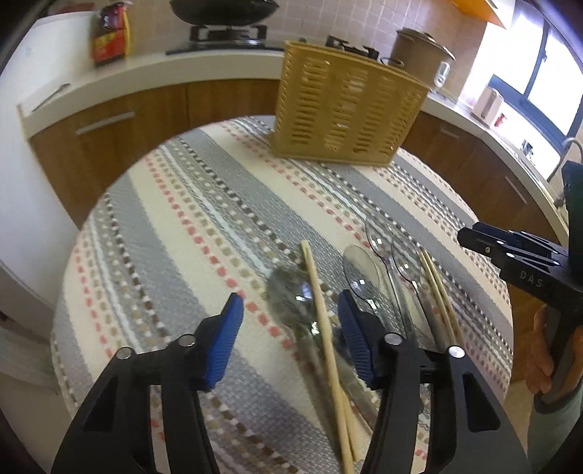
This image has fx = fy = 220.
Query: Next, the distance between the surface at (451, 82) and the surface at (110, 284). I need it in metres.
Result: 1.679 m
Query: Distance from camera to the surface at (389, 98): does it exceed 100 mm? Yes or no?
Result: yes
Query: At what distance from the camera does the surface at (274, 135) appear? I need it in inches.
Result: 10.7 in
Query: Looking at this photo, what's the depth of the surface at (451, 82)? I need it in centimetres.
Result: 84.3 cm
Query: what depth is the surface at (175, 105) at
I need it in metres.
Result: 0.323 m
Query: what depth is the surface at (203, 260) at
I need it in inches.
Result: 7.1 in
